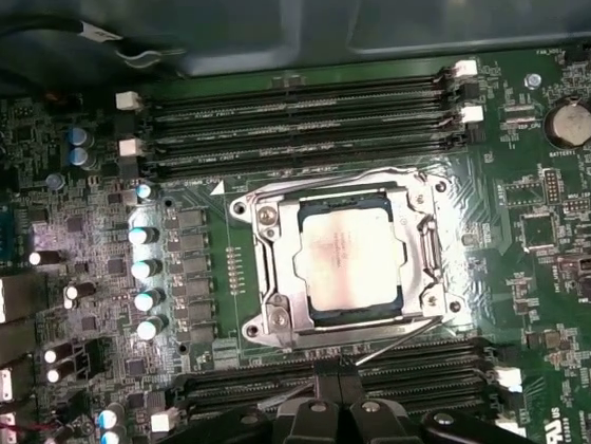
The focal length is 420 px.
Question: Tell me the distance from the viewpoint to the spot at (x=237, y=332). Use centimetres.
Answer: Around 19.2 centimetres

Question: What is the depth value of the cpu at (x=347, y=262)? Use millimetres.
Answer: Around 185 millimetres

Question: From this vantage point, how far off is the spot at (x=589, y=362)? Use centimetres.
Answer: Around 19.3 centimetres

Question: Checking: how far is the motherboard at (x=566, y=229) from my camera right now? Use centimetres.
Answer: Around 19.5 centimetres

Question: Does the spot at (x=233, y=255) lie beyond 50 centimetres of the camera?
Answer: No

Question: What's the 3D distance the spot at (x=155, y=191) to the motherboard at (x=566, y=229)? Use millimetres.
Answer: Around 194 millimetres

